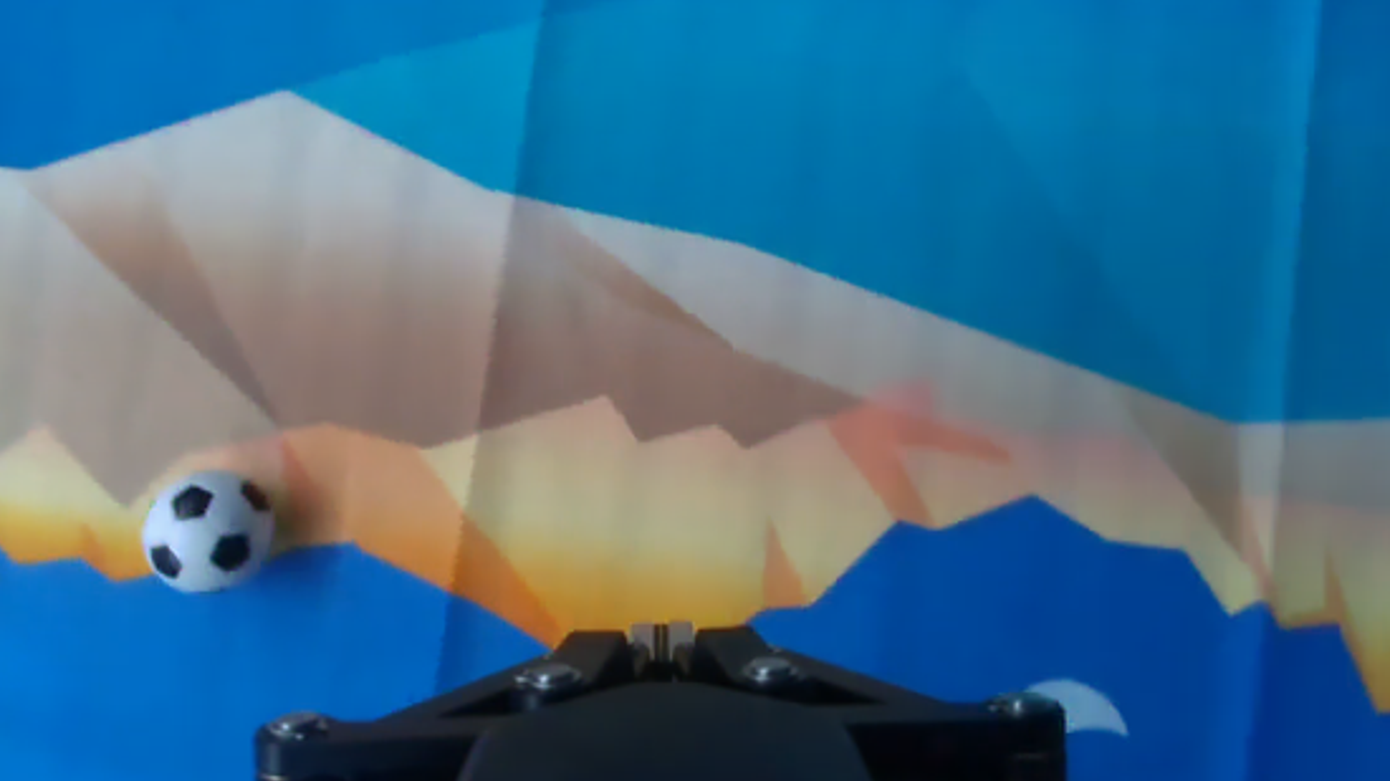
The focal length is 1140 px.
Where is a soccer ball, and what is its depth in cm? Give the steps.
Pixel: (211, 519)
Opposite edges: (208, 473), (208, 590)
Apparent span = 590 − 473 = 117 px
Actual span ≈ 3.3 cm
Distance from the camera = focal length × actual span / apparent span = 1140 × 3.3 / 117 = 32.2 cm
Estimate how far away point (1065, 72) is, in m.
0.333
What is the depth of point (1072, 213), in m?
0.330
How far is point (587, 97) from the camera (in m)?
0.348
